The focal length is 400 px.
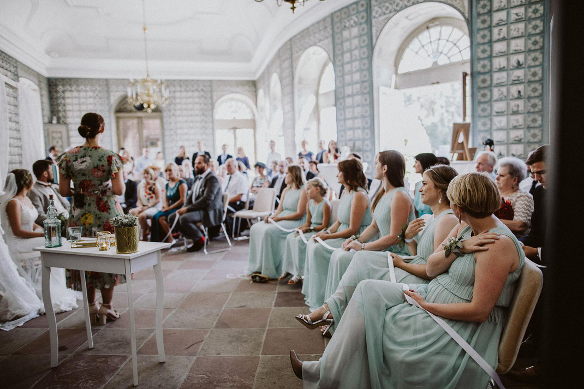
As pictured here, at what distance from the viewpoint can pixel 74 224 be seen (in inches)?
124

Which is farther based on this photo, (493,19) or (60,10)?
(60,10)

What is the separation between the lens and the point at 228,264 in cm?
530

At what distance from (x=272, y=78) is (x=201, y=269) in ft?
28.7

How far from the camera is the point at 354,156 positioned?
4238 mm

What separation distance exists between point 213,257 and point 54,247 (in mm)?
3150

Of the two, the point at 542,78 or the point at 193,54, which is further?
the point at 193,54

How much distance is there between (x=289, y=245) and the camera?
4320 mm

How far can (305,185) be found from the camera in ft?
14.6

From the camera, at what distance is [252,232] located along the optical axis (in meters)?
4.70

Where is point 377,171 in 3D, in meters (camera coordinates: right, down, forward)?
(0.68, -0.18, 3.12)

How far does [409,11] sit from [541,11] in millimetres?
2162

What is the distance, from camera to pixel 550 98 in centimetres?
36

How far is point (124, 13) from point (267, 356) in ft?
38.8

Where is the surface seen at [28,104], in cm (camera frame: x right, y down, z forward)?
(-407, -139, 610)

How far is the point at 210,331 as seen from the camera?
10.2ft

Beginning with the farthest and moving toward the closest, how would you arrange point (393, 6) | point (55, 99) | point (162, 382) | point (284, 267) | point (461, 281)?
1. point (55, 99)
2. point (393, 6)
3. point (284, 267)
4. point (162, 382)
5. point (461, 281)

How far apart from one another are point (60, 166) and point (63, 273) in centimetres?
145

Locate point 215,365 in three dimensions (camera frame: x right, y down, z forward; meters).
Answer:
(-0.50, 1.11, 2.57)

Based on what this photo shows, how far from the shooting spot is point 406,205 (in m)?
2.93

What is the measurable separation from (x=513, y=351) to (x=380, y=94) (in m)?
6.70

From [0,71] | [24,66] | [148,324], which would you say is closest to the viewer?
[148,324]

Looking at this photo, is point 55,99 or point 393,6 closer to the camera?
point 393,6
